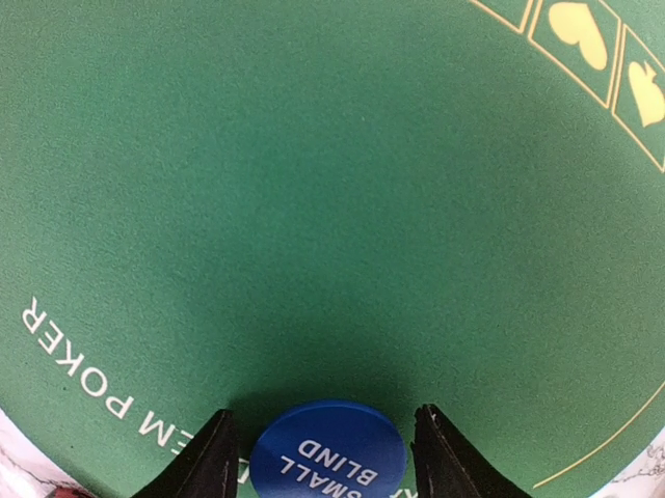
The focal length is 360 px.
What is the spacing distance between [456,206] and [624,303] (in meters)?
0.089

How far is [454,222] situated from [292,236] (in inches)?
1.77

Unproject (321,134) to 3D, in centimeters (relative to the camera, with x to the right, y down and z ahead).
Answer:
(-0.1, -2.9, 9.1)

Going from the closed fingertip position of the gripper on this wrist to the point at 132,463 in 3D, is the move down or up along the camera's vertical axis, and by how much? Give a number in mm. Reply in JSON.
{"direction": "down", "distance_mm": 20}

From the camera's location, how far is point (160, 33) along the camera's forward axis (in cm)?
8.4

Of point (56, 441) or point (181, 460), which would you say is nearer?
point (181, 460)

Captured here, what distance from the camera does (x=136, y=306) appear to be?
0.089 m

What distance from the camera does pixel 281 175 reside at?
0.091 m

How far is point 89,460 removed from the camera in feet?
0.296

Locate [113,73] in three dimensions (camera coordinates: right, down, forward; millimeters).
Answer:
(-61, -51, 84)

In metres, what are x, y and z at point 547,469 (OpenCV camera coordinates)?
(0.092, 0.092, 0.107)

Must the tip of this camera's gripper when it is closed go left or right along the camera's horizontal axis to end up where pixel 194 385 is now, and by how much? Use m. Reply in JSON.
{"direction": "left", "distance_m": 0.038}

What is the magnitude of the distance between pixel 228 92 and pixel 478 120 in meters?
0.072

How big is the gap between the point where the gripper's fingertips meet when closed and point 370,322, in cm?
3.3

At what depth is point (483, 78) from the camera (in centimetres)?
9.4

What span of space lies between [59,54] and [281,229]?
9.4cm

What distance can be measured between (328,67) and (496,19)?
2.44 inches

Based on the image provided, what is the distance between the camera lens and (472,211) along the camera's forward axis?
9.6 cm

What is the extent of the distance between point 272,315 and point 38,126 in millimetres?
94

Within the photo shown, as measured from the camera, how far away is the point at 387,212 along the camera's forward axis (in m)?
0.094

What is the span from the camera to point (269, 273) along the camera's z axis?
0.302ft

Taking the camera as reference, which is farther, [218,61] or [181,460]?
[218,61]

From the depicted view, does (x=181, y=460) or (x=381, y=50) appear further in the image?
(x=381, y=50)

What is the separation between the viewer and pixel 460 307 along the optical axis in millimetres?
98

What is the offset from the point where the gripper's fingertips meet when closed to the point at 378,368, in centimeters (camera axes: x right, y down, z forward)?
(1.4, -1.7, 0.3)
